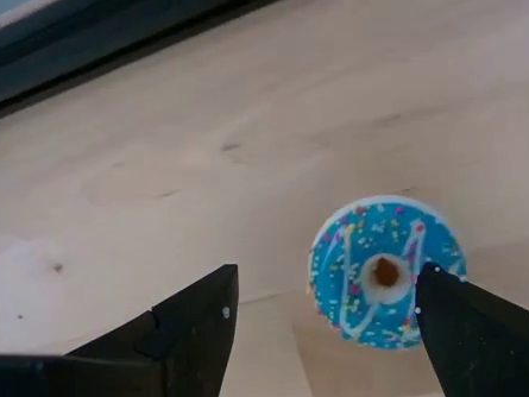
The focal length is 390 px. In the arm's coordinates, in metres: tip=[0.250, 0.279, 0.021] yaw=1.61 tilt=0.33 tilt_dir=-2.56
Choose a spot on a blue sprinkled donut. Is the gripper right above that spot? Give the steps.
Blue sprinkled donut: pixel (386, 272)
Spot straight below the gripper: (318, 277)
Error right in the image ≈ 0.020 m
Error up in the image ≈ 0.002 m
Image right, in the arm's axes = (cos(yaw), sin(yaw)) = (cos(1.61), sin(1.61)) = (-0.039, 0.999)
Image up, in the arm's axes = (-sin(yaw), cos(yaw)) = (-0.999, -0.039)
Move = error right × image right + error up × image up = 0.020 × (-0.039, 0.999) + 0.002 × (-0.999, -0.039) = (-0.003, 0.020) m
Goal = tip + move = (0.250, 0.279) + (-0.003, 0.020) = (0.247, 0.299) m
Distance to move = √((-0.003)² + 0.020²) = 0.02022 m
Lined up (within 0.02 m)? 0.02022 ≥ 0.02, so no
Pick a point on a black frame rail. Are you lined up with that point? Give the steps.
Black frame rail: pixel (76, 58)
Spot straight below the gripper: (318, 277)
Error right in the image ≈ -0.086 m
Error up in the image ≈ 0.073 m
Image right, in the arm's axes = (cos(yaw), sin(yaw)) = (cos(1.61), sin(1.61)) = (-0.039, 0.999)
Image up, in the arm's axes = (-sin(yaw), cos(yaw)) = (-0.999, -0.039)
Move = error right × image right + error up × image up = -0.086 × (-0.039, 0.999) + 0.073 × (-0.999, -0.039) = (-0.070, -0.089) m
Goal = tip + move = (0.250, 0.279) + (-0.070, -0.089) = (0.180, 0.190) m
Distance to move = √((-0.070)² + (-0.089)²) = 0.113 m
Lined up (within 0.02 m)? 0.113 ≥ 0.02, so no
